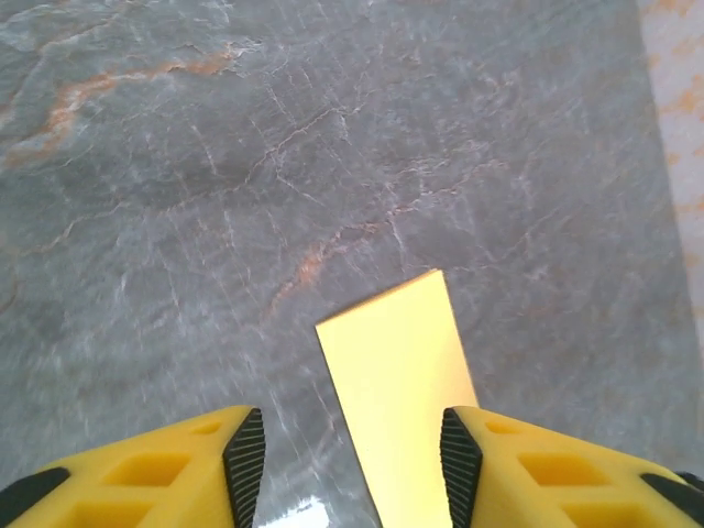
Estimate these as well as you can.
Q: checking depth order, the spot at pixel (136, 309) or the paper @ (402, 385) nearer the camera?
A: the spot at pixel (136, 309)
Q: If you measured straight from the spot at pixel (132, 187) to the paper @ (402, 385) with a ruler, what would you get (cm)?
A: approximately 16.1cm
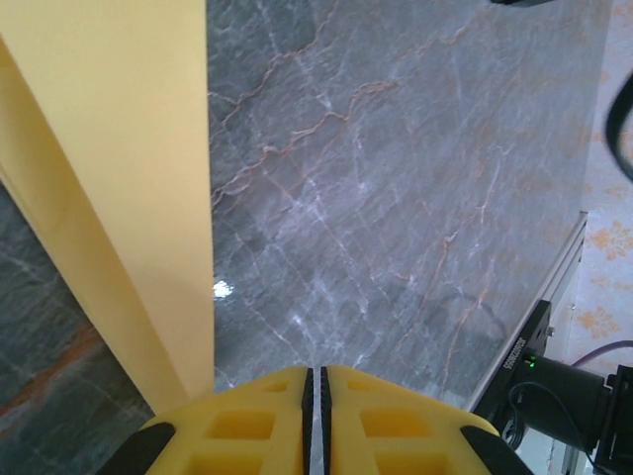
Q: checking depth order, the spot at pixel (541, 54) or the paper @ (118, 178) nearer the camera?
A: the paper @ (118, 178)
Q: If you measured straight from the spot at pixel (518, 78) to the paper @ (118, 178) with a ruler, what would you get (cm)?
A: approximately 23.6cm
